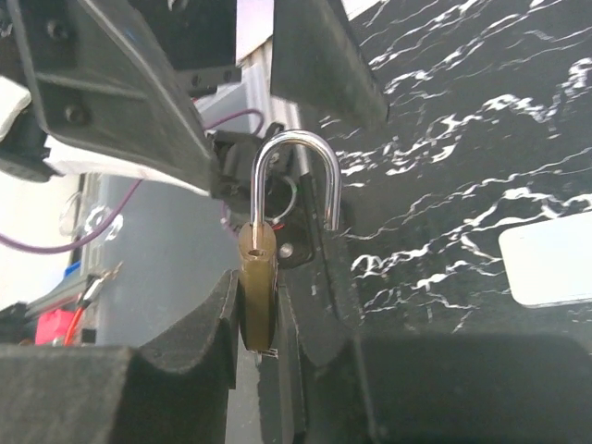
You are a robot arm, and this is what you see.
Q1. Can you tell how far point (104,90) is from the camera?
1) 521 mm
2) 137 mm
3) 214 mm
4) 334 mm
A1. 2

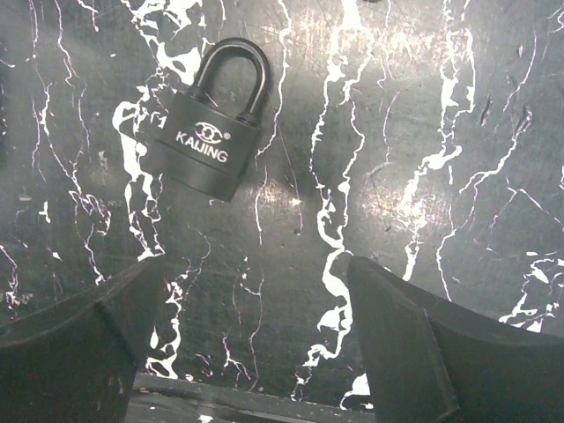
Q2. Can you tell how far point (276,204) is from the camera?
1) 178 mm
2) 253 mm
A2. 2

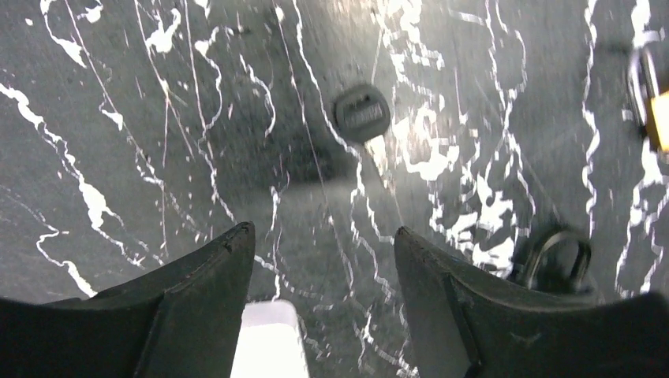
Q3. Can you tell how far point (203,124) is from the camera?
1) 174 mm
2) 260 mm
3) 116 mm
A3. 1

